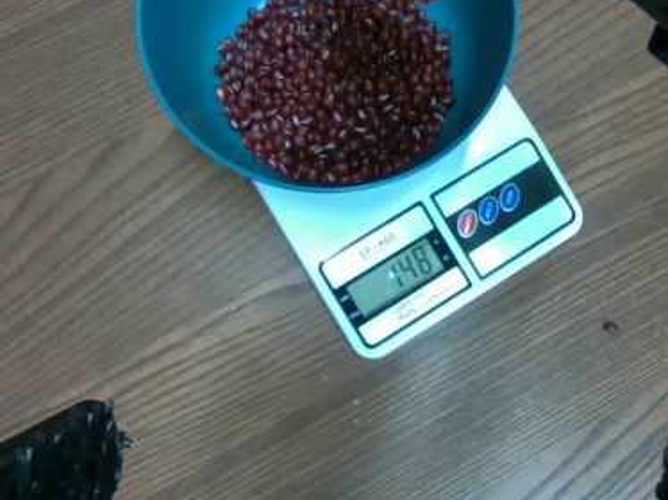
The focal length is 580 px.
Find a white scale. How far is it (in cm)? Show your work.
Location: (409, 245)
Edges: (311, 276), (540, 140)
Span in the image = sqrt((540 - 311)^2 + (276 - 140)^2) = 266 px
True span ≈ 15.0 cm
Depth = focal length * true span / span in the image = 580 * 15.0 / 266 = 32.7 cm
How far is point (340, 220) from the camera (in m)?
0.32
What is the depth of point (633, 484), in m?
0.33
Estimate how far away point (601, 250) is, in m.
0.35
